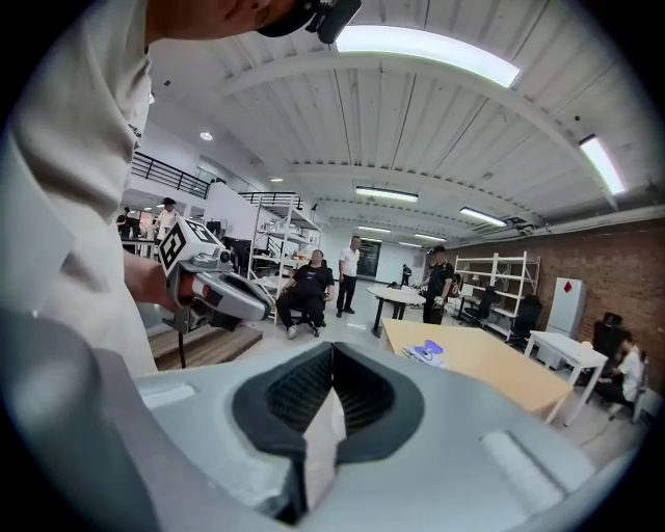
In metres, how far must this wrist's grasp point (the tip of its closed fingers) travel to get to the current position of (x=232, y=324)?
0.192

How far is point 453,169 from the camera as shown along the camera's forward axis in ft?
6.448

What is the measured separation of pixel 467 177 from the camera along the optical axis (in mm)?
1995

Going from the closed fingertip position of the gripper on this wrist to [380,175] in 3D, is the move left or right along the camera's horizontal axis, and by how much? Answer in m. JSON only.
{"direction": "right", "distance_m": 0.864}

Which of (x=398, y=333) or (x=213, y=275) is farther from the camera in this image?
(x=398, y=333)

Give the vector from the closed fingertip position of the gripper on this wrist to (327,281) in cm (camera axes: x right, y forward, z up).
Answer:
(-8.2, 242.5, -21.0)

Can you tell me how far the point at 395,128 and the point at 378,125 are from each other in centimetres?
22.1

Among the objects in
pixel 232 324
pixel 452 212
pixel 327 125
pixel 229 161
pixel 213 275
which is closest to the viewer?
pixel 213 275

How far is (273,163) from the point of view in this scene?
249.1cm

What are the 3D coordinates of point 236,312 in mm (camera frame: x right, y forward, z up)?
(-120, 172, -59)

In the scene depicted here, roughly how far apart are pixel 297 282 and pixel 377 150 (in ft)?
8.003

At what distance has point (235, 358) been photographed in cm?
137.3

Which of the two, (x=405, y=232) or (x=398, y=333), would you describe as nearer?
(x=398, y=333)

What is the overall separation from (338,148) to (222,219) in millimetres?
5882

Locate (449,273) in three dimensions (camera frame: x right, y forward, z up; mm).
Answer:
(1743, 2029, -133)

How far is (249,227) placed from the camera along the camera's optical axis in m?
6.234

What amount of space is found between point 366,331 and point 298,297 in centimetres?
138.4

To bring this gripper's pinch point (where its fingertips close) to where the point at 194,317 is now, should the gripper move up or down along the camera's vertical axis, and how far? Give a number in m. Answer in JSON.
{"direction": "down", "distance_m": 0.023}

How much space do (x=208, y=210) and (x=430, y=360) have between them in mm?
9151

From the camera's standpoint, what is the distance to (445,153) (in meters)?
1.686

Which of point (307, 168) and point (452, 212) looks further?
point (452, 212)

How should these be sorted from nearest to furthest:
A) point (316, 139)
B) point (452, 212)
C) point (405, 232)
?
point (316, 139) < point (452, 212) < point (405, 232)

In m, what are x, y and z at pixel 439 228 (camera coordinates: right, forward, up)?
(3.885, 5.027, 1.359)

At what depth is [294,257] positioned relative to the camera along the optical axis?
120.58 inches

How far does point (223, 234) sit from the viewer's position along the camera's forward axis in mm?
5809

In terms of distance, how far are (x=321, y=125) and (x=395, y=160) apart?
131.8 cm

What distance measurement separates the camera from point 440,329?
108.2cm
